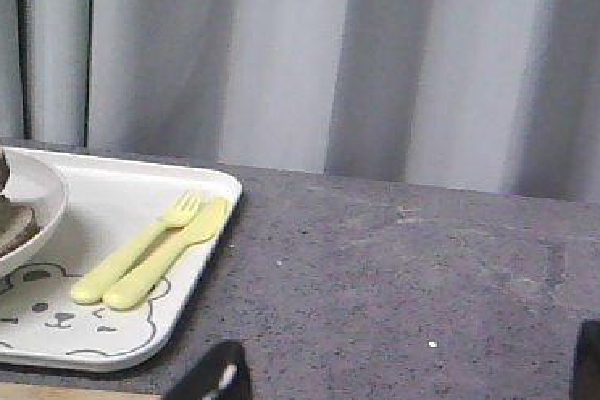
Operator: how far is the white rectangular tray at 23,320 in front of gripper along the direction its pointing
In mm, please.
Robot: About 323 millimeters.
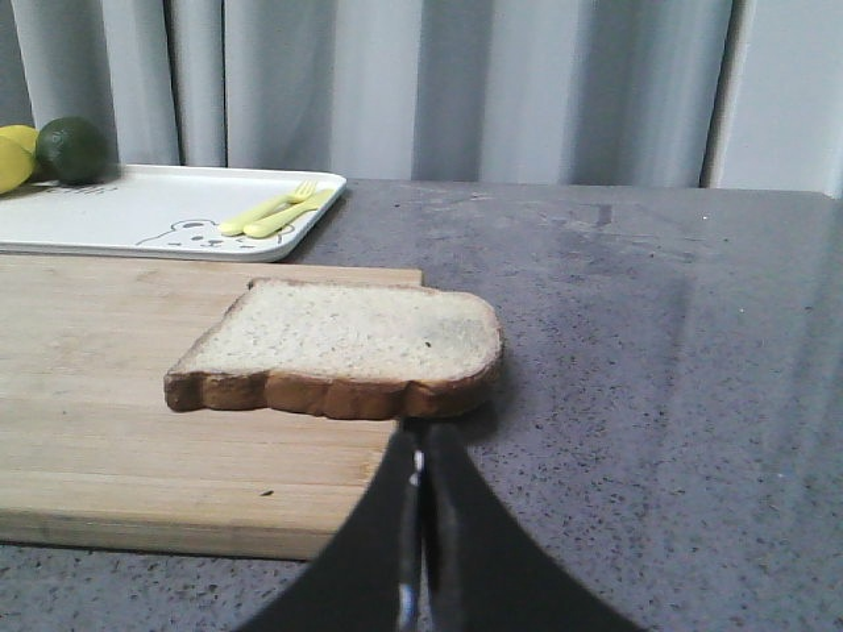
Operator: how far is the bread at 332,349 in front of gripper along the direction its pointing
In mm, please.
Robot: About 167 millimeters.
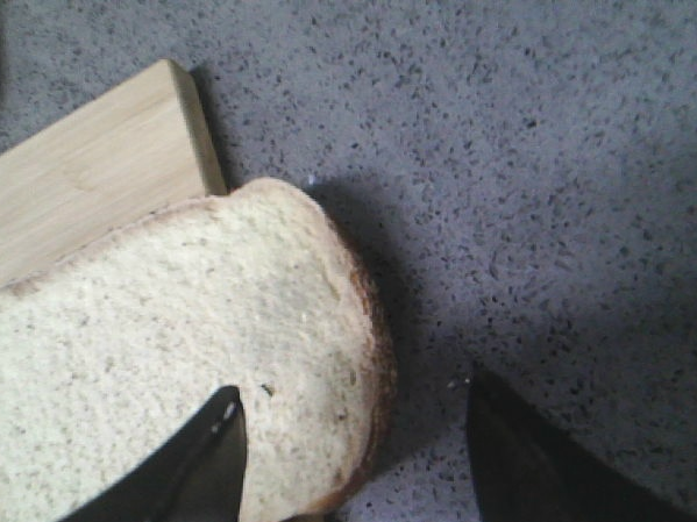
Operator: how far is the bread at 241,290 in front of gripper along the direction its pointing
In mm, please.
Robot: About 58 millimeters.
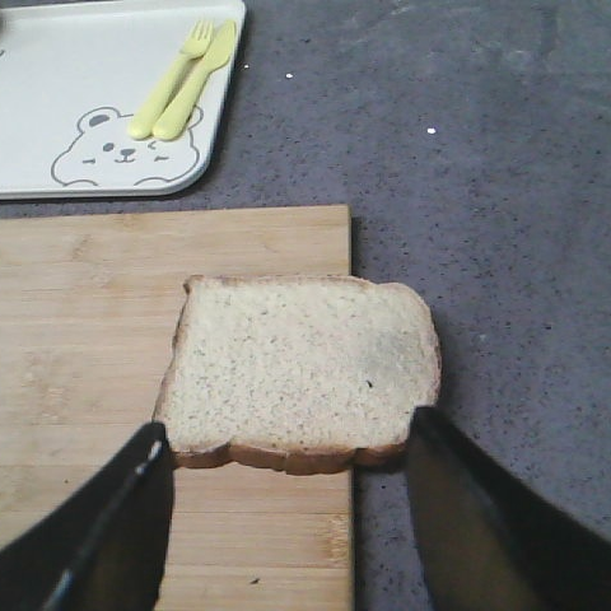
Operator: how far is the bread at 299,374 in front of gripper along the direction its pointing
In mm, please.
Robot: About 179 millimeters.
